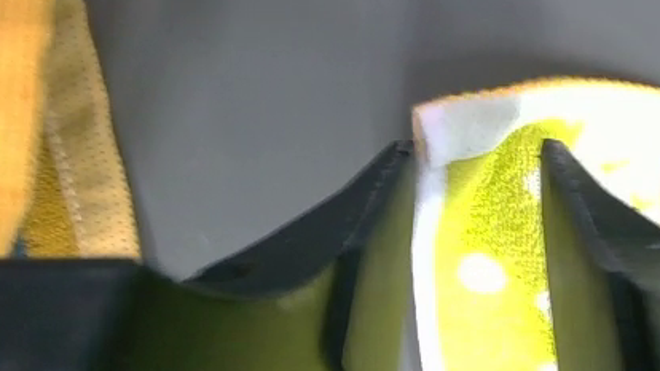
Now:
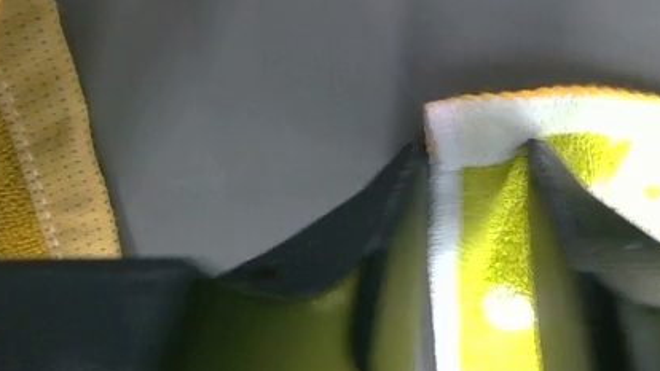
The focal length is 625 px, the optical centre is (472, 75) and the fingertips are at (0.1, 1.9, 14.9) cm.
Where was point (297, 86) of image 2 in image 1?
[295, 78]
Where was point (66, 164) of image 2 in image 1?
[89, 146]
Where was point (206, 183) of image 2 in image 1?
[212, 164]
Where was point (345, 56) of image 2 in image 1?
[339, 52]
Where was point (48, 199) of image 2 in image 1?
[73, 178]
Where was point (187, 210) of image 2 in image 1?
[195, 188]
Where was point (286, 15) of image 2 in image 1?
[284, 14]
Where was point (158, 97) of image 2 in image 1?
[170, 87]
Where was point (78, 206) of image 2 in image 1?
[99, 183]
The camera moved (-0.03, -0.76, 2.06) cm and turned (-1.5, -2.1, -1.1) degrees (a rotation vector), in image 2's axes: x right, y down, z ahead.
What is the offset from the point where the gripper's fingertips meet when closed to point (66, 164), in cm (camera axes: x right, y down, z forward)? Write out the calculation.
In image 1: (89, 146)
Lens distortion: small
Without the rotation = (89, 146) rotated by (1.5, 2.1, 1.1) degrees = (120, 121)
Shift in x = 120 - 66 = 54 px
Pixels from centre = 120 - 472 = -352 px
Depth = (focal length · move right - pixels from centre · move ahead) / shift = (625 · (-0.03) - (-352) · 2.06) / 54 = (-18.75 - (-725.12)) / 54 = 706.37 / 54 = 13.1 cm
Right of the camera = (x - centre x) · depth / focal length = (66 - 472) · 13.1 / 625 = -8.5 cm
Down from the camera = (y - centre y) · depth / focal length = (164 - 75) · 13.1 / 625 = 1.9 cm
Offset = (right, down, depth) - fingertips = (-8.5, 1.9, 13.1) - (0.1, 1.9, 14.9) = (-8.6, 0.0, -1.8) cm
Between the fingers? no
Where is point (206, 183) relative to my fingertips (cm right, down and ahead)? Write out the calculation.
In image 1: (212, 164)
Lens distortion: small
Without the rotation = (212, 164) rotated by (1.5, 2.1, 1.1) degrees = (238, 142)
Shift in y = 142 - 183 = -41 px
Pixels from centre = 142 - 75 = 67 px
Depth = (focal length · move down - pixels from centre · move ahead) / shift = (625 · (-0.76) - 67 · 2.06) / (-41) = (-475 - 138.02) / (-41) = -613.02 / (-41) = 15.0 cm
Right of the camera = (x - centre x) · depth / focal length = (206 - 472) · 15.0 / 625 = -6.4 cm
Down from the camera = (y - centre y) · depth / focal length = (183 - 75) · 15.0 / 625 = 2.6 cm
Offset = (right, down, depth) - fingertips = (-6.4, 2.6, 15.0) - (0.1, 1.9, 14.9) = (-6.5, 0.7, 0.1) cm
Between the fingers? no
